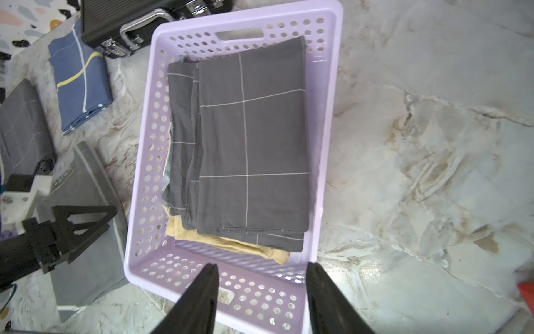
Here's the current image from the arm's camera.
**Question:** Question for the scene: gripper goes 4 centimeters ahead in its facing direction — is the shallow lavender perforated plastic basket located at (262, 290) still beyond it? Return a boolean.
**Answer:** True

